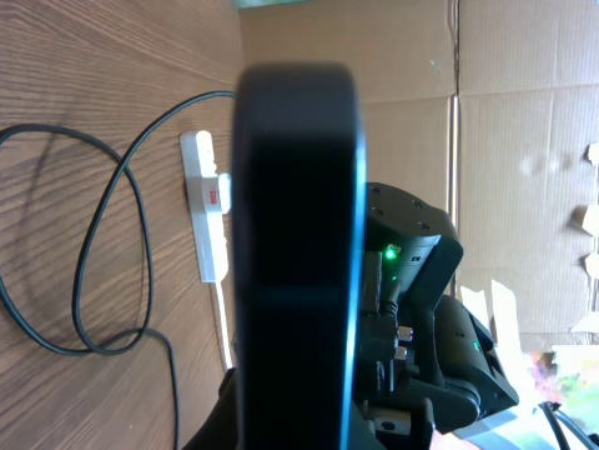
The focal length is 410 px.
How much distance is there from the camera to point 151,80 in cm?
44.6

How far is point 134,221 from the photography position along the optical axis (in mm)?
398

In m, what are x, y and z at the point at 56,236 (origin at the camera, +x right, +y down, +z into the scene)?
(-0.176, 0.009, 0.290)

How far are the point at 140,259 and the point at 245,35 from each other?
635 mm

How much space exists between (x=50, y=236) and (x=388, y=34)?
2.509 ft

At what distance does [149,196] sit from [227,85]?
0.38m

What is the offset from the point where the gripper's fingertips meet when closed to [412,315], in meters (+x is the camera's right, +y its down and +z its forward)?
(0.073, 0.022, 0.158)

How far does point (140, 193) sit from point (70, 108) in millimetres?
117

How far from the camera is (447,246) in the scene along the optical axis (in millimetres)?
232

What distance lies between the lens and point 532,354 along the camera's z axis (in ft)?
3.16

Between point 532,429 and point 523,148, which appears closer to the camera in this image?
point 532,429

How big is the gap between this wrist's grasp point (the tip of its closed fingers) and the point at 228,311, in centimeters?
57.8

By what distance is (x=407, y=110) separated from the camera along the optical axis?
0.86 meters

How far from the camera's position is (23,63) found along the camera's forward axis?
10.51 inches

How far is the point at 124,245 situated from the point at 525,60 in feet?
2.73

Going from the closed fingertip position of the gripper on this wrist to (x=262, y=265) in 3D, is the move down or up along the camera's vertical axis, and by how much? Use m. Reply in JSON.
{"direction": "up", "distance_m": 0.029}

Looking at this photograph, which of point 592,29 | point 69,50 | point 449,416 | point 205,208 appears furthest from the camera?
point 592,29

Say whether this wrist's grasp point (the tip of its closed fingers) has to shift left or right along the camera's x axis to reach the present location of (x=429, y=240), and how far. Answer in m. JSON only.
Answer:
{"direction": "right", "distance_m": 0.075}

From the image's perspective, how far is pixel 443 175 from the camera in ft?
2.90

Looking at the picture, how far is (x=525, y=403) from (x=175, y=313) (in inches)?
14.25

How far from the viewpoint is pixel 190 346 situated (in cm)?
51.3

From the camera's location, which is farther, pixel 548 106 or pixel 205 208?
pixel 548 106

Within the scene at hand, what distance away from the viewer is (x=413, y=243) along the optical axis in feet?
0.72

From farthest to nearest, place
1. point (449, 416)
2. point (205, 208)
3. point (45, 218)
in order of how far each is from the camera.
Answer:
point (205, 208) > point (45, 218) > point (449, 416)

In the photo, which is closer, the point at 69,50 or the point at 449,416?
the point at 449,416

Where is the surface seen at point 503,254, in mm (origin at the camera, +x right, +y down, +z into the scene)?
(457, 66, 911)

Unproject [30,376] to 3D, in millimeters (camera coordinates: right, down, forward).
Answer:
(-175, 99, 259)
